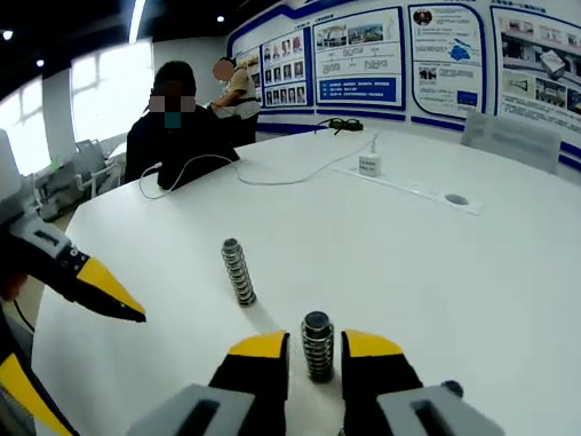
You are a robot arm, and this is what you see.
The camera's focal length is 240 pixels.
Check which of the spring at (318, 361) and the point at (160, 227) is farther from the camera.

the point at (160, 227)

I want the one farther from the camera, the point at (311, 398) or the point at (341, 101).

the point at (341, 101)

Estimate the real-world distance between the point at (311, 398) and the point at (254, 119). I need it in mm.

about 2468 millimeters

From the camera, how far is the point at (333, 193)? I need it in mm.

about 368 millimeters

